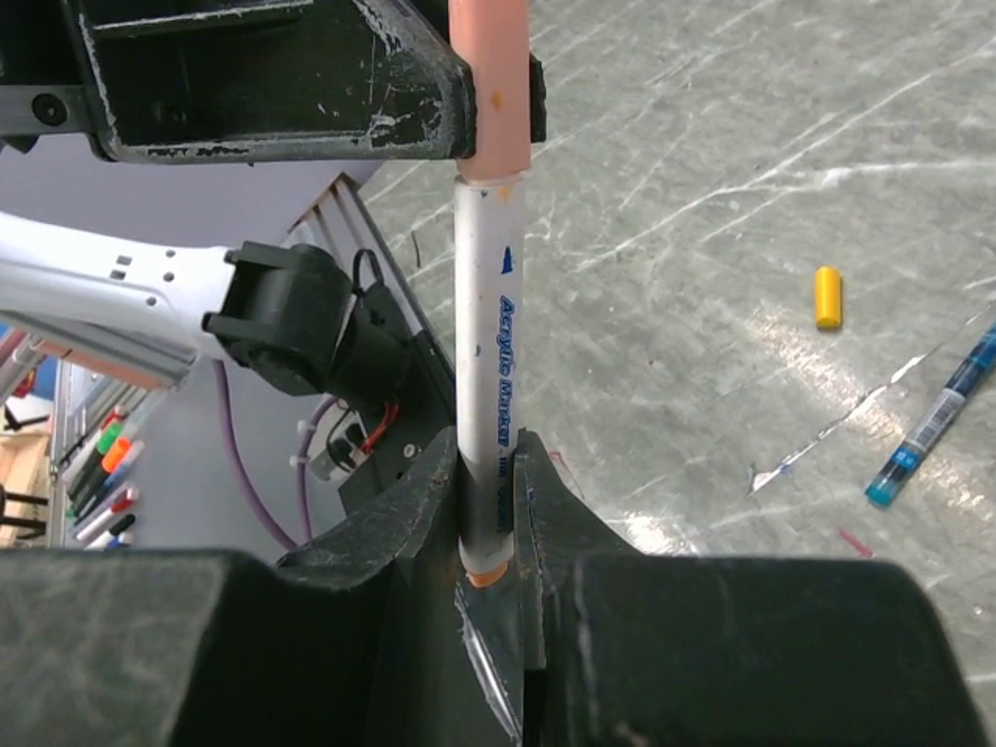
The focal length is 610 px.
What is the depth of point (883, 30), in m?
0.37
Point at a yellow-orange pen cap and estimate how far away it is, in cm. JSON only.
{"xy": [828, 279], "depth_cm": 32.0}
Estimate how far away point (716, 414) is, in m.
0.34
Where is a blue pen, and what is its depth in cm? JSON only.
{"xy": [973, 369], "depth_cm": 26.9}
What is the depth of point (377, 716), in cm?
6.6
